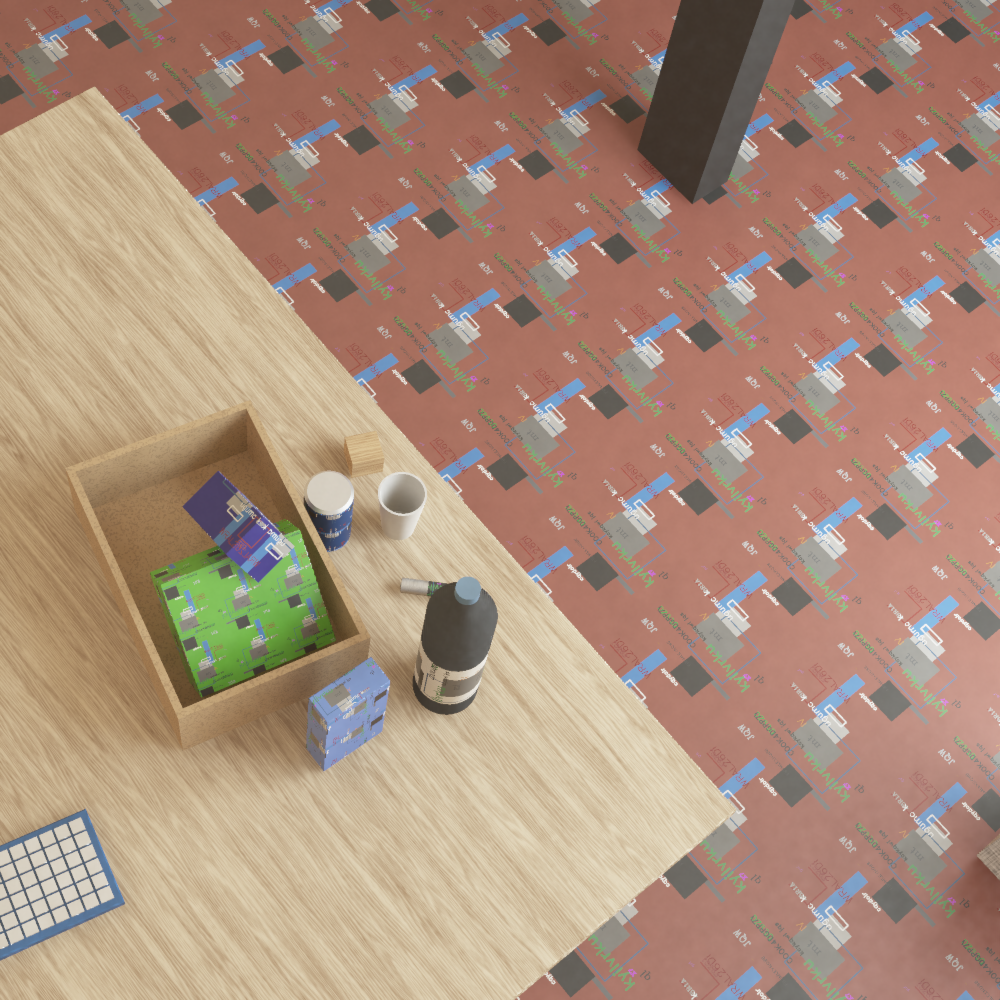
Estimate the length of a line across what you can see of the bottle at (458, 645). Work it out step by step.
Real size ≈ 8.5 cm
Edges: (420, 638), (488, 652)
Apparent size = √((488 − 420)² + (652 − 638)²) = 69 px
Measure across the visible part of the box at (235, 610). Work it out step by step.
Real size ≈ 19.4 cm
Edges: (173, 635), (315, 579)
Apparent size = √((315 − 173)² + (635 − 579)²) = 153 px
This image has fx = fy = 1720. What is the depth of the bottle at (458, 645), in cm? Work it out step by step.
Depth = focal length × real size ÷ apparent size = 1720 × 8.5 ÷ 69 = 211.9 cm
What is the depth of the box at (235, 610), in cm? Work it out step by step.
Depth = focal length × real size ÷ apparent size = 1720 × 19.4 ÷ 153 = 218.1 cm
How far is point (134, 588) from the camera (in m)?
2.305
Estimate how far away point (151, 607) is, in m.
2.295
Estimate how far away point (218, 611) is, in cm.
218.1
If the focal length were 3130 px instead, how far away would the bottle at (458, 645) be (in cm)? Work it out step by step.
Depth = focal length × real size ÷ apparent size = 3130 × 8.5 ÷ 69 = 385.6 cm
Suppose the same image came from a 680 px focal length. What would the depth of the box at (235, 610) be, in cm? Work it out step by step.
Depth = focal length × real size ÷ apparent size = 680 × 19.4 ÷ 153 = 86.2 cm
